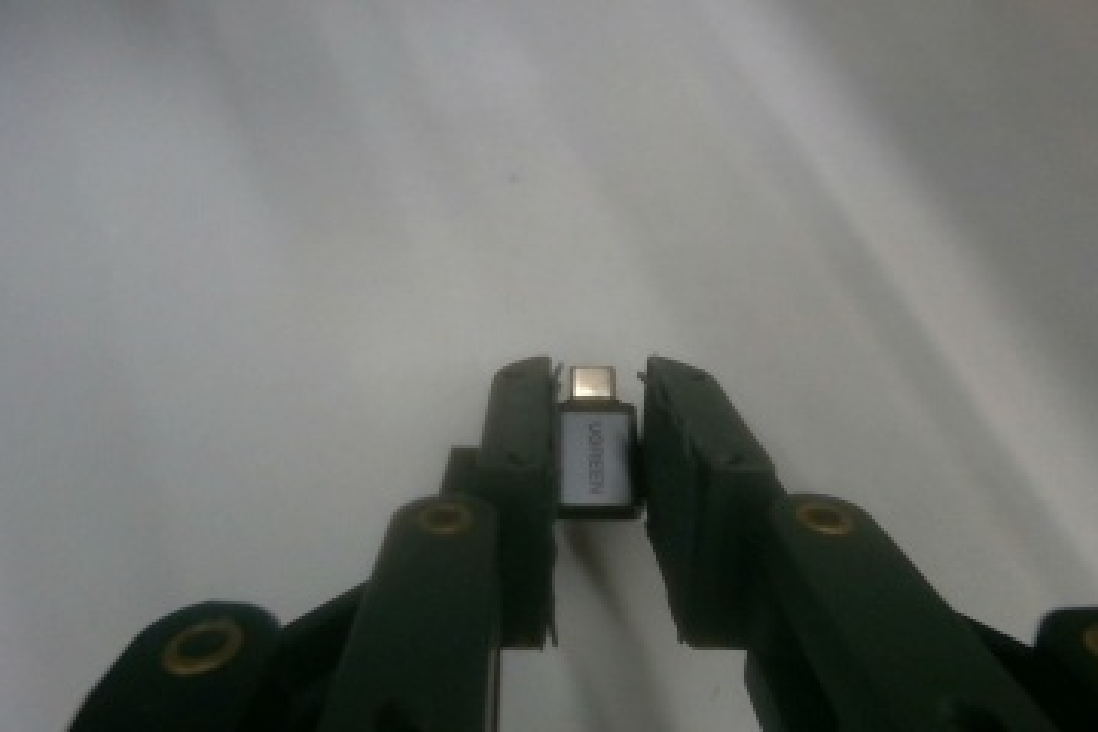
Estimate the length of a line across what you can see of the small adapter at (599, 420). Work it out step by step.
Physical span ≈ 2.1 cm
Edge pixels: (599, 367), (599, 516)
Apparent span = 516 - 367 = 149 px
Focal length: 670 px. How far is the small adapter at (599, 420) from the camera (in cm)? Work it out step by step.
Depth = focal length * physical span / apparent span = 670 * 2.1 / 149 = 9.4 cm
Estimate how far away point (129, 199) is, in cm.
14.1
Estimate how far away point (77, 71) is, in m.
0.15
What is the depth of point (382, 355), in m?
0.13
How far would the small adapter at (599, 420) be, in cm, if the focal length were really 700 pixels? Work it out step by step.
Depth = focal length * physical span / apparent span = 700 * 2.1 / 149 = 9.9 cm
